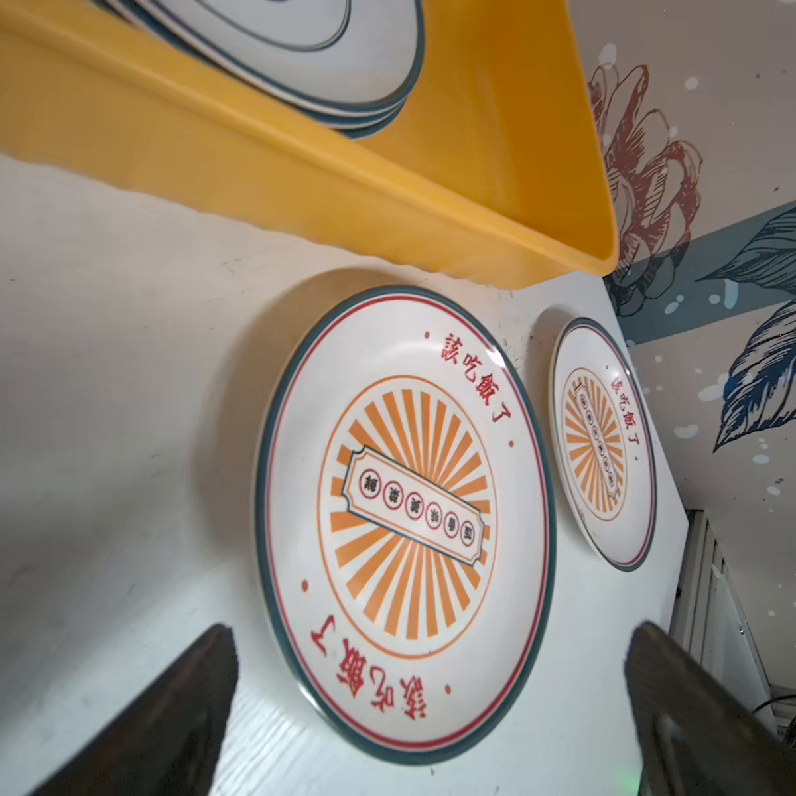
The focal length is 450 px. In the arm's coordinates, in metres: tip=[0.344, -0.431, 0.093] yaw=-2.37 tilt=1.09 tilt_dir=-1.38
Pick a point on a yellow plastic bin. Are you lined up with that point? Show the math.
Yellow plastic bin: pixel (67, 95)
Spot straight below the gripper: (280, 628)
Offset right in the picture ≈ -0.078 m
Offset up in the picture ≈ 0.100 m
Picture right, in the arm's axes = (cos(yaw), sin(yaw)) = (cos(-2.37), sin(-2.37)) = (-0.717, -0.697)
Picture up, in the arm's axes = (-sin(yaw), cos(yaw)) = (0.697, -0.717)
Move = offset right * picture right + offset up * picture up = -0.078 * (-0.717, -0.697) + 0.100 * (0.697, -0.717) = (0.126, -0.017) m
Target = tip + move = (0.344, -0.431) + (0.126, -0.017) = (0.470, -0.448) m
Distance to move = sqrt(0.126^2 + (-0.017)^2) = 0.127 m
Lined up (within 0.02 m)? 0.127 >= 0.02, so no
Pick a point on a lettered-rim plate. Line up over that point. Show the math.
Lettered-rim plate: pixel (402, 482)
Spot straight below the gripper: (280, 628)
Offset right in the picture ≈ 0.060 m
Offset up in the picture ≈ 0.049 m
Picture right, in the arm's axes = (cos(yaw), sin(yaw)) = (cos(-2.37), sin(-2.37)) = (-0.717, -0.697)
Picture up, in the arm's axes = (-sin(yaw), cos(yaw)) = (0.697, -0.717)
Move = offset right * picture right + offset up * picture up = 0.060 * (-0.717, -0.697) + 0.049 * (0.697, -0.717) = (-0.009, -0.077) m
Target = tip + move = (0.344, -0.431) + (-0.009, -0.077) = (0.335, -0.508) m
Distance to move = sqrt((-0.009)^2 + (-0.077)^2) = 0.078 m
Lined up already (within 0.02 m)? 0.078 >= 0.02, so no
